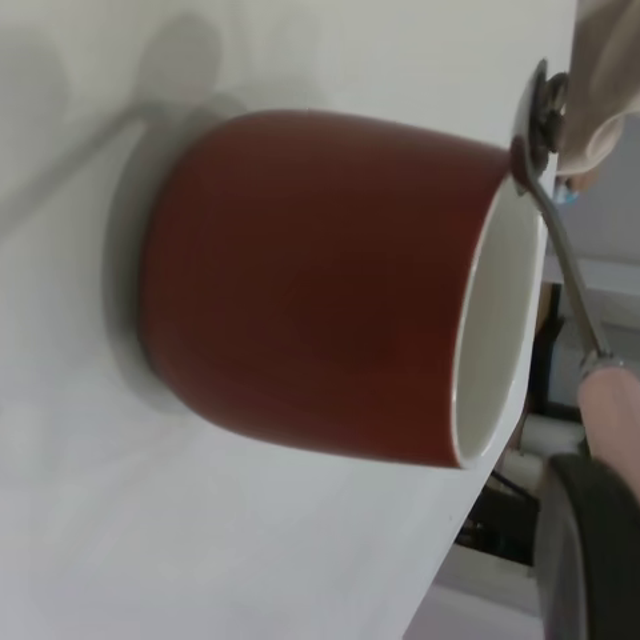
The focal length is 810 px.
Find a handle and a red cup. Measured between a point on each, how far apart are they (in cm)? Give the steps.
Handle: pixel (623, 430), depth ≈ 11.8 cm
Red cup: pixel (339, 276), depth ≈ 18.5 cm
Offset across the image ≈ 4.7 cm
Depth offset = 18.5 - 11.8 = 6.7 cm
Straight-line distance = sqrt(offset across the image^2 + depth offset^2) = sqrt(4.7^2 + 6.7^2) = 8.2 cm
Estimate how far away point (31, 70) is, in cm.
17.4
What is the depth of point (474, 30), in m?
0.451
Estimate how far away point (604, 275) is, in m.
1.488
